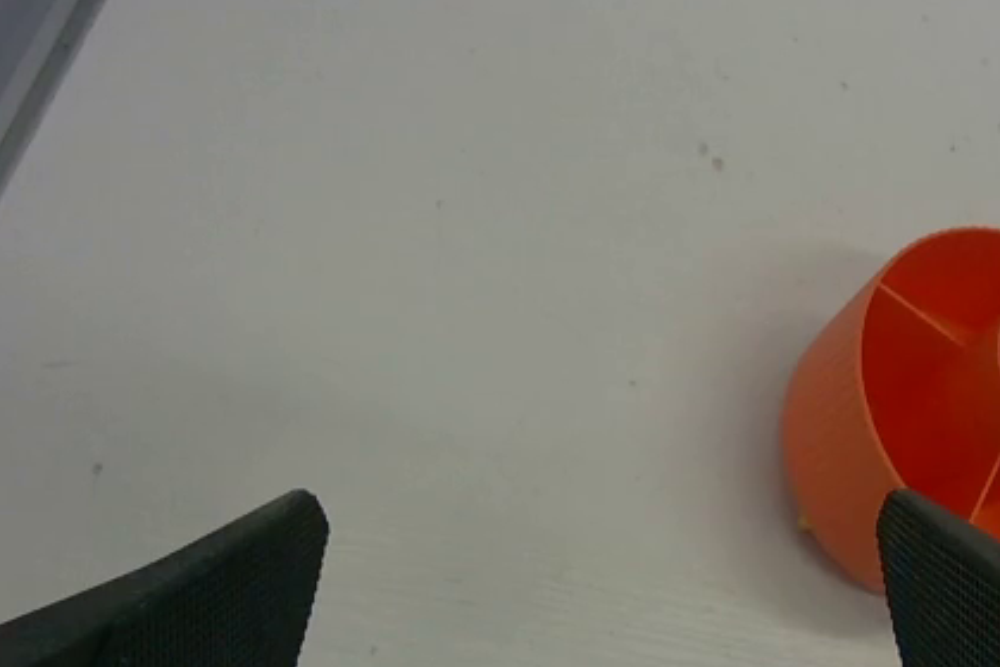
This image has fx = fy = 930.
> State whether the gripper appears to the left or right of the round orange plastic organiser at pixel (989, 379) in the photo.
Left
> Does a forward move of 11 cm take the gripper's fingertips past the round orange plastic organiser at pixel (989, 379)? True or false?
False
